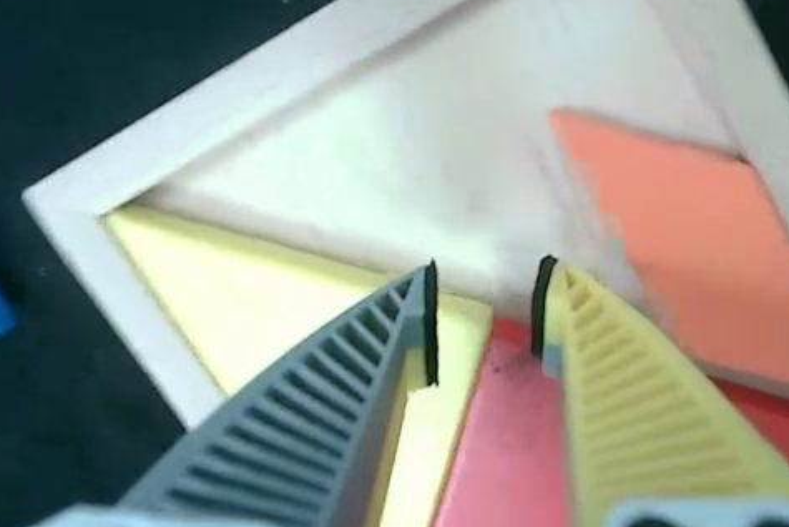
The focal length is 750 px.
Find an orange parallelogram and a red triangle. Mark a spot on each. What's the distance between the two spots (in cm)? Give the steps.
Orange parallelogram: pixel (695, 255), depth ≈ 13.2 cm
Red triangle: pixel (494, 486), depth ≈ 13.9 cm
Gap in the image plane ≈ 5.6 cm
Depth gap = 13.9 - 13.2 = 0.7 cm
Total distance = √(gap in the image plane² + depth gap²) = √(5.6² + 0.7²) = 5.6 cm
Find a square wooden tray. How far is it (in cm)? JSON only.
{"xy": [774, 137], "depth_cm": 12.7}
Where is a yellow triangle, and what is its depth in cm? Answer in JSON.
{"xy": [278, 301], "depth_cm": 13.5}
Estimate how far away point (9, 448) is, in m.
0.152
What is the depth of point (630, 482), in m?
0.082
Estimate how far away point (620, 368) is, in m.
0.100
